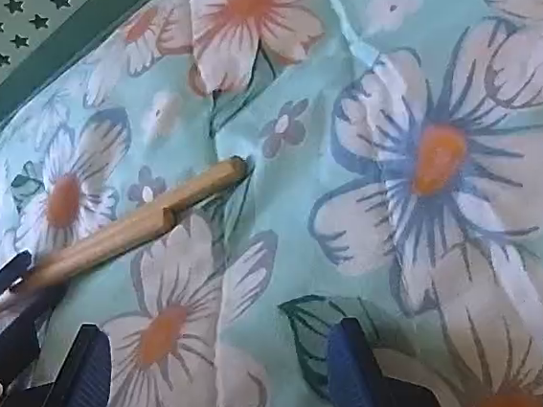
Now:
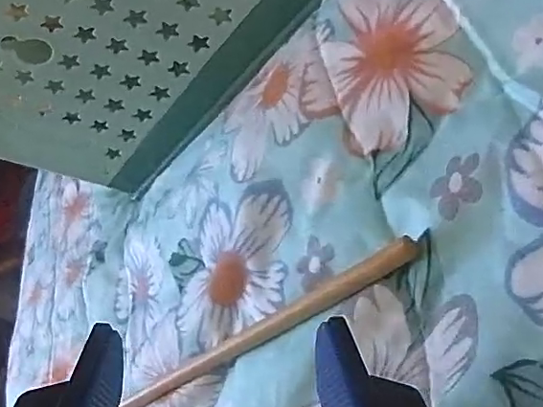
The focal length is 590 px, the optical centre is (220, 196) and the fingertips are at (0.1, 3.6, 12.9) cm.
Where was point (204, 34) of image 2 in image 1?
out of view
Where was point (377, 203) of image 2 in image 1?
[210, 140]
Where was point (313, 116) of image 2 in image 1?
[166, 52]
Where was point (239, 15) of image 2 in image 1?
out of view
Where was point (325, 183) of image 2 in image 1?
[163, 116]
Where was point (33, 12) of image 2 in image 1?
out of view
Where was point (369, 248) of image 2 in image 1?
[191, 180]
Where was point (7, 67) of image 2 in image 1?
out of view
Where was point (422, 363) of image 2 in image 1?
[217, 290]
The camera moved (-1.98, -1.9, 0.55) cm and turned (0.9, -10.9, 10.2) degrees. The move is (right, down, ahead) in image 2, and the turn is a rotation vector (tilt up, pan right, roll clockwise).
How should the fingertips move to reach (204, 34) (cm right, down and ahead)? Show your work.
Same point in image 1: out of view, so can't triangulate
Depth ~ 25.3 cm
Right of the camera ~ -0.7 cm
Down from the camera ~ -7.1 cm
Offset = (right, down, depth) - fingertips = (-0.7, -7.1, 25.3) - (0.1, 3.6, 12.9) = (-0.8, -10.7, 12.4) cm
Would the fingertips close on that exact spot? no
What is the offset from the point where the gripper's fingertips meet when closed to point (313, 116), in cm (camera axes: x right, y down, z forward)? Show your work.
Same point in image 1: (166, 52)
Lens distortion: small
Corrected for the turn = (166, 52) rotated by (-0.9, 10.9, -10.2) degrees = (254, 64)
Disparity in x = 254 - 313 = -59 px
Pixels from centre = 254 - 220 = 34 px
Depth = (focal length * move right - pixels from centre * move ahead) / disparity = (590 * (-1.98) - 34 * 0.55) / (-59) = (-1168.2 - 18.7) / (-59) = -1186.9 / (-59) = 20.1 cm
Right of the camera = (x - centre x) * depth / focal length = (313 - 220) * 20.1 / 590 = 3.2 cm
Down from the camera = (y - centre y) * depth / focal length = (116 - 196) * 20.1 / 590 = -2.7 cm
Offset = (right, down, depth) - fingertips = (3.2, -2.7, 20.1) - (0.1, 3.6, 12.9) = (3.1, -6.3, 7.2) cm
Would the fingertips close on that exact spot? no
